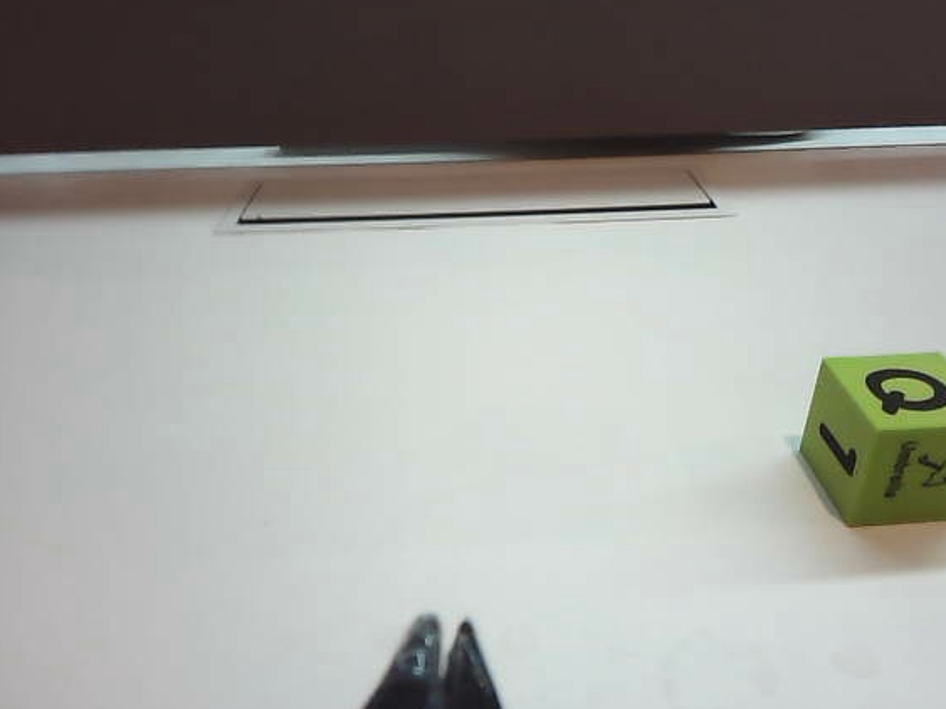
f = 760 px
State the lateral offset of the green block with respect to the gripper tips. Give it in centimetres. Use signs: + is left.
-15.2
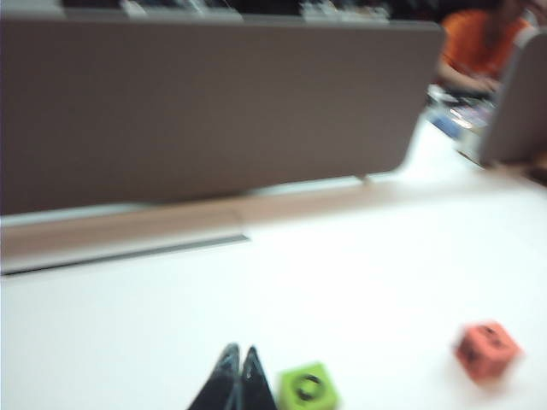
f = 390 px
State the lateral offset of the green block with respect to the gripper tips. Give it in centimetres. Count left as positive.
-3.4
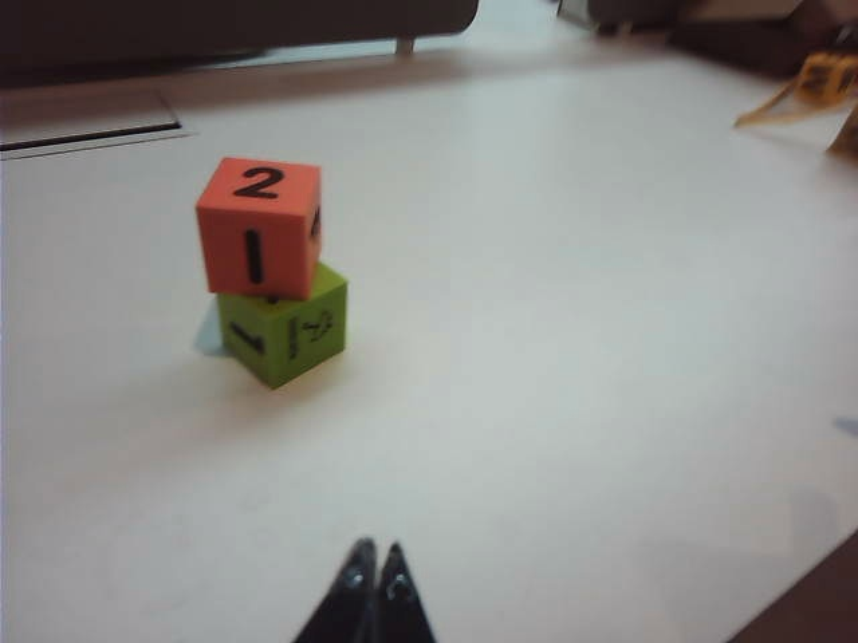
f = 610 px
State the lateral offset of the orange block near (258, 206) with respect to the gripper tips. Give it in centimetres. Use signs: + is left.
7.9
